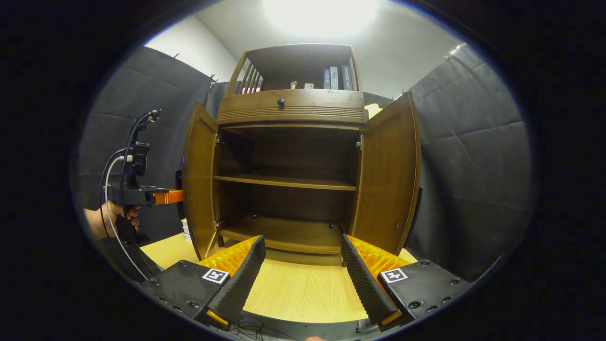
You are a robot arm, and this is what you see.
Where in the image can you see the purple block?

Purple block not visible.

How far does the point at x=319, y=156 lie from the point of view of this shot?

801 mm.

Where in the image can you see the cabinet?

x=289, y=156

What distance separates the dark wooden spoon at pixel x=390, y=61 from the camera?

Not found.

